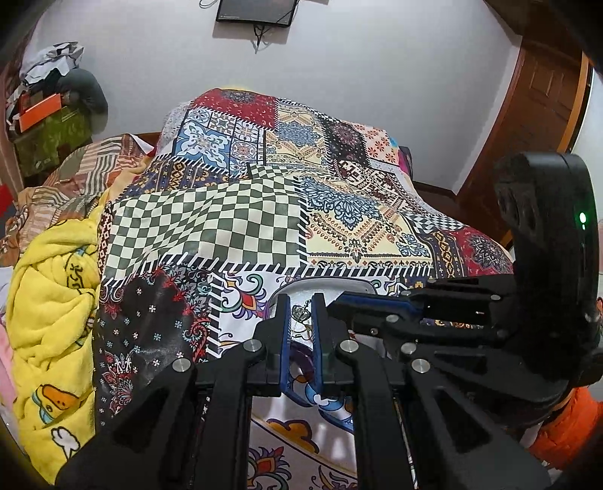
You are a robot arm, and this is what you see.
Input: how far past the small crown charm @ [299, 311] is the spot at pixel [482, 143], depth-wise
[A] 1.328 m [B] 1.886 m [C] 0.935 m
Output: A
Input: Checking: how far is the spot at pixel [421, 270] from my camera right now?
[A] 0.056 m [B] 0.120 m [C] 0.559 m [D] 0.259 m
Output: D
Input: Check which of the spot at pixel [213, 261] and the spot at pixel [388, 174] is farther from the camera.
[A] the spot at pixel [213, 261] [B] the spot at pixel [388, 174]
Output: B
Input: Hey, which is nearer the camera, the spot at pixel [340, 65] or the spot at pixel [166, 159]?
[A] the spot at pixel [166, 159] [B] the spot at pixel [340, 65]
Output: A
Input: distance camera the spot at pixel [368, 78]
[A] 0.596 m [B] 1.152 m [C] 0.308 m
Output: B
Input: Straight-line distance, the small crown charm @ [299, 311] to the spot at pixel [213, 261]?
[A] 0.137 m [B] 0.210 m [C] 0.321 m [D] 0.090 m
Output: D
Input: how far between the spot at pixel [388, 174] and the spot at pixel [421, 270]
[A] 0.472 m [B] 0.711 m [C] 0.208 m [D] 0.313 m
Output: A
